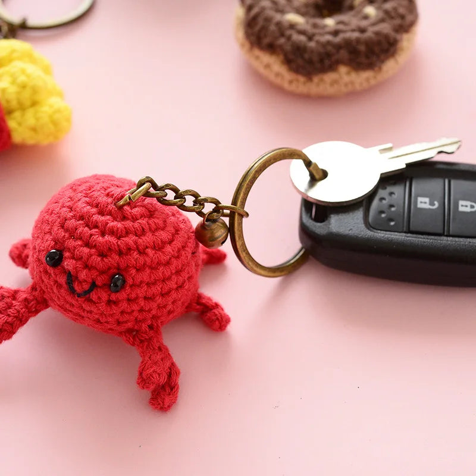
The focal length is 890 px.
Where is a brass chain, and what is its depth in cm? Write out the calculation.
Pixel: (179, 199)
Edges: (130, 190), (247, 213)
Span in pixels = √((247 − 130)² + (213 − 190)²) = 119 px
Actual span ≈ 2.9 cm
Distance = focal length × actual span / span in pixels = 890 × 2.9 / 119 = 21.7 cm
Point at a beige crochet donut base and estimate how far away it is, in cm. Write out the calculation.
Pixel: (324, 79)
Edges: (251, 63), (395, 72)
Span in pixels = √((395 − 251)² + (72 − 63)²) = 144 px
Actual span ≈ 4.4 cm
Distance = focal length × actual span / span in pixels = 890 × 4.4 / 144 = 27.2 cm
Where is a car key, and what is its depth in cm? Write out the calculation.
Pixel: (358, 168)
Edges: (294, 183), (460, 143)
Span in pixels = √((460 − 294)² + (183 − 143)²) = 171 px
Actual span ≈ 4.7 cm
Distance = focal length × actual span / span in pixels = 890 × 4.7 / 171 = 24.5 cm
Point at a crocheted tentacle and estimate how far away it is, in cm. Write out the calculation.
Pixel: (156, 369)
Edges: (146, 334), (168, 409)
Span in pixels = √((168 − 146)² + (409 − 334)²) = 78 px
Actual span ≈ 1.9 cm
Distance = focal length × actual span / span in pixels = 890 × 1.9 / 78 = 21.7 cm
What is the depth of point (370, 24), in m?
0.267
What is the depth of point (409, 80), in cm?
28.7
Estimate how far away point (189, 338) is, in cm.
23.0
